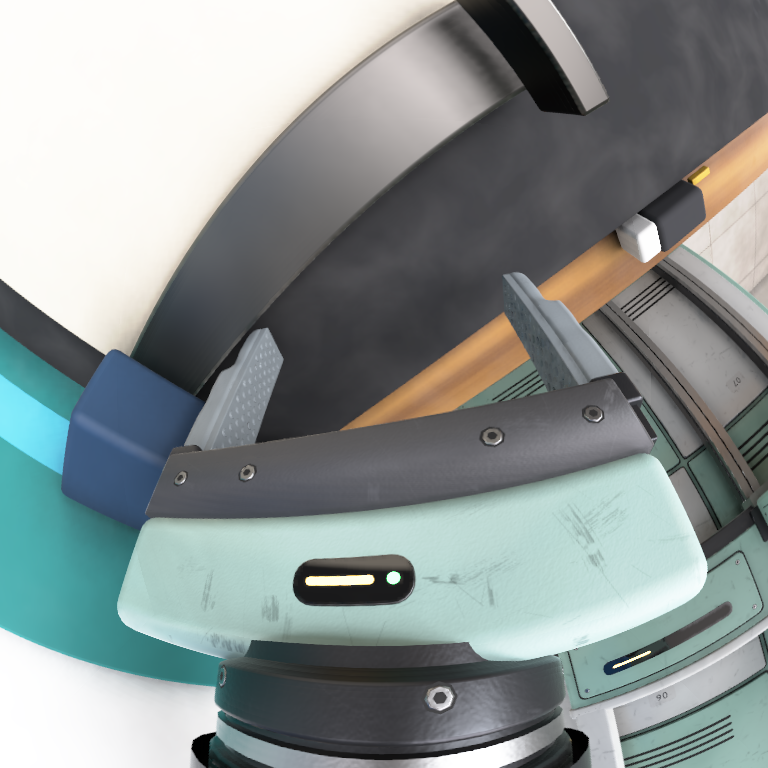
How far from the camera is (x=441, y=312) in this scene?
0.576 ft

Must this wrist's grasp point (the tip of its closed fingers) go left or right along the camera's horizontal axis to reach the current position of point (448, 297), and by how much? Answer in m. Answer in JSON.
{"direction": "right", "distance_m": 0.033}

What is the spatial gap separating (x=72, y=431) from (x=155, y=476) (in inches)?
1.60

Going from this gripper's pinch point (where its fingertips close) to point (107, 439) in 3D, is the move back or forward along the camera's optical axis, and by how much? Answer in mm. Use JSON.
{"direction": "back", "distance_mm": 51}

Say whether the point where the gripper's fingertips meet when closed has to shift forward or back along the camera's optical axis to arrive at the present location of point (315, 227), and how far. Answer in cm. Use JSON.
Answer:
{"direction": "back", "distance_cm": 3.0}

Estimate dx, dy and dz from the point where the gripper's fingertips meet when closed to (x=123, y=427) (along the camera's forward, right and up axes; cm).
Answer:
(-4.5, -10.2, -4.7)

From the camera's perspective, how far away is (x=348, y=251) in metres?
0.146

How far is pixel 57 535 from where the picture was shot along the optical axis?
0.367 feet

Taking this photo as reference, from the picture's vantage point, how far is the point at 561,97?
0.221ft

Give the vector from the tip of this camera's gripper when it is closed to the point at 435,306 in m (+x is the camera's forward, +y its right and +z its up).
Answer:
(0.023, 0.026, 0.011)

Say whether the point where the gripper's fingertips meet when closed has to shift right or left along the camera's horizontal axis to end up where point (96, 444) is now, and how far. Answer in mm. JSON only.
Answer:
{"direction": "left", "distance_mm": 113}

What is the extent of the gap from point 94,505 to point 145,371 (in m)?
0.091

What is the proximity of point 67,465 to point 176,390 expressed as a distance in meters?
0.070

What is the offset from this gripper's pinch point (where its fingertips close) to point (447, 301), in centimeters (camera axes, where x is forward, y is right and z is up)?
(2.1, 3.3, 1.3)

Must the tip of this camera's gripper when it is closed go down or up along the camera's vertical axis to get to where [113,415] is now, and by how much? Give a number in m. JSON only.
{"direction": "down", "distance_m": 0.042}

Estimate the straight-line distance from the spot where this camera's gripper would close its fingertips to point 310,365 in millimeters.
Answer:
61

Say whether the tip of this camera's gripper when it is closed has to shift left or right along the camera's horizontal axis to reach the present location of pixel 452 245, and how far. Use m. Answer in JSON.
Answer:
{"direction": "right", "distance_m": 0.032}

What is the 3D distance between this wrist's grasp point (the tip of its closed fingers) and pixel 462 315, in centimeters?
5.1

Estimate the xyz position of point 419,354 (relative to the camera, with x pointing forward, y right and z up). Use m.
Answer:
(0.194, 0.020, 0.017)

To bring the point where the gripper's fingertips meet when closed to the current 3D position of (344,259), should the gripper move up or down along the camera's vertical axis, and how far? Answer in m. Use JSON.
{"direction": "up", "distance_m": 0.028}
